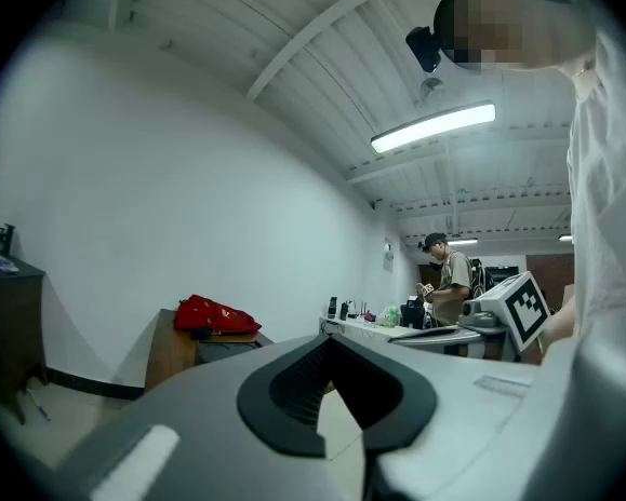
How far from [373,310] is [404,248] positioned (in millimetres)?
2525

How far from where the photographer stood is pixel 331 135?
1.821 meters

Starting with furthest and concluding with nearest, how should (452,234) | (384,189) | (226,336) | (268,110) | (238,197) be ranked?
1. (452,234)
2. (384,189)
3. (268,110)
4. (238,197)
5. (226,336)

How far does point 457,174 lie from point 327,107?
2.012m

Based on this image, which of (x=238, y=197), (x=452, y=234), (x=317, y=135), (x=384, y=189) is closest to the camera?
(x=238, y=197)

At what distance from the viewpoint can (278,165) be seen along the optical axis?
152.1 centimetres

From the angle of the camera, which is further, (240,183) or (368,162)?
(368,162)

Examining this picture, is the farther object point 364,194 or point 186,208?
point 364,194

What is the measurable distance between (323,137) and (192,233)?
1860 mm

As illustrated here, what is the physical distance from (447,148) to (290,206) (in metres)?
1.792

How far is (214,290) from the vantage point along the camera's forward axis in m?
1.073

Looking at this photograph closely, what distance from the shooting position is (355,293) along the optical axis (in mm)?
2305

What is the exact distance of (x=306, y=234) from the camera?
1721 mm

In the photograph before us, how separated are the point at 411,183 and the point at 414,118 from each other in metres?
1.171

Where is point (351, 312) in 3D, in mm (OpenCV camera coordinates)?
(467, 752, 1851)

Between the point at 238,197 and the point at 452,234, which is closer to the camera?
the point at 238,197

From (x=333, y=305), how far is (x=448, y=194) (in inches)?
106.97

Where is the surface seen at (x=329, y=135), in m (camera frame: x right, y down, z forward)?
(0.188, -1.459, 1.827)

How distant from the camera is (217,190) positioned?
1.123 m

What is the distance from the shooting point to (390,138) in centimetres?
124.8

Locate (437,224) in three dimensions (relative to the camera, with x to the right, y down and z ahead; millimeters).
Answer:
(2895, -654, 3218)

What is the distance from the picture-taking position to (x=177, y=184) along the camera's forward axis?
924 mm

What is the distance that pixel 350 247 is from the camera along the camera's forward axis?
2299 millimetres
